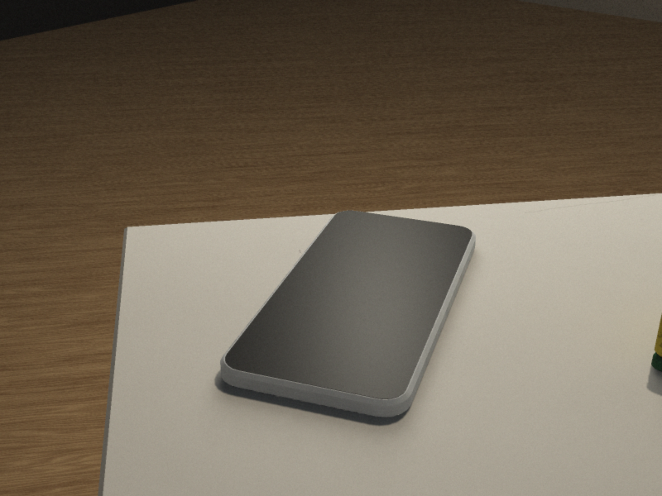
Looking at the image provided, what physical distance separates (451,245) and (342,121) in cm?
210.3

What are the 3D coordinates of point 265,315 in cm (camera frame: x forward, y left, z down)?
(37.1, 2.8, 2.8)

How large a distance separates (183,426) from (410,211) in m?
0.212

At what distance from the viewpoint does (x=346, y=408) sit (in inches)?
12.76

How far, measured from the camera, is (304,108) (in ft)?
8.529

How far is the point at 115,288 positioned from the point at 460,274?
1319 millimetres

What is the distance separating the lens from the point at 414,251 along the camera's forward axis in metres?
0.424

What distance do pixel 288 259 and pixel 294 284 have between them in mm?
41

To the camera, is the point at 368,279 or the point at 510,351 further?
the point at 368,279

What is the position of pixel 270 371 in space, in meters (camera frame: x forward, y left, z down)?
(0.334, 0.023, 0.047)

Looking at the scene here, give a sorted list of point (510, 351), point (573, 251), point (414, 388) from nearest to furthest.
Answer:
point (414, 388) < point (510, 351) < point (573, 251)

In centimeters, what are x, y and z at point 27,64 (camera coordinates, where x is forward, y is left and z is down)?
(301.2, 103.8, -63.0)

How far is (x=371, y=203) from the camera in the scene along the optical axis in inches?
78.42

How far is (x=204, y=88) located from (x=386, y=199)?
1001 mm

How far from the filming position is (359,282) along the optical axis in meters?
0.397

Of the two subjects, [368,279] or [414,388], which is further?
[368,279]

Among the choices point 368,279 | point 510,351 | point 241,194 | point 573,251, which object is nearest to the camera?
point 510,351

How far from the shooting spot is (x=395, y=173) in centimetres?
215.6

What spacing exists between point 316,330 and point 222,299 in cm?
5.8

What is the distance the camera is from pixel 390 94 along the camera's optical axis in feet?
8.956

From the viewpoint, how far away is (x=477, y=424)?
32.0 centimetres

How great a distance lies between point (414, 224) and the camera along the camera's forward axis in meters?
0.451

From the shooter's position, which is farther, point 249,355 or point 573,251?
point 573,251
